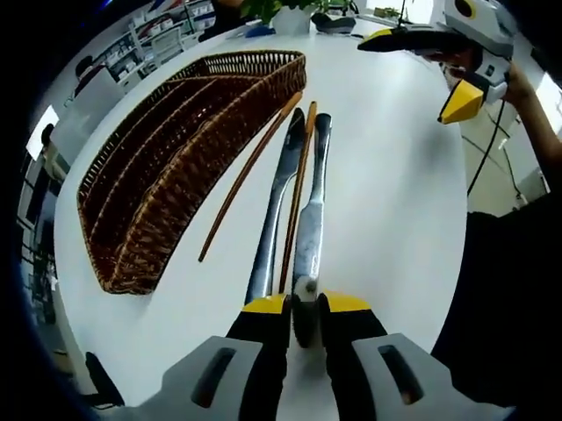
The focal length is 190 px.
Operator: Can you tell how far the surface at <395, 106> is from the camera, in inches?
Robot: 8.0
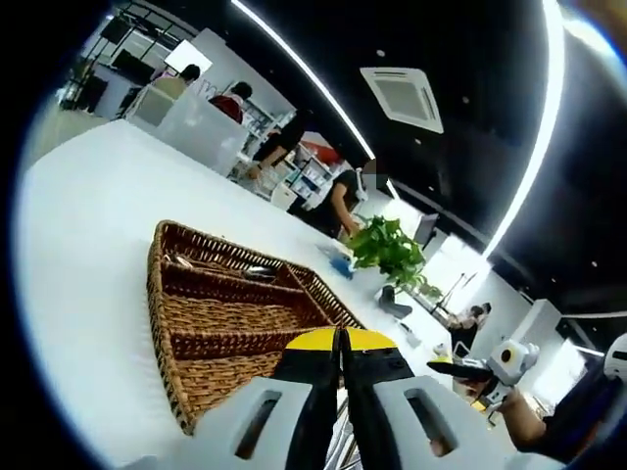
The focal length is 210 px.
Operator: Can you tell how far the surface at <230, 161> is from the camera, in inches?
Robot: 34.8
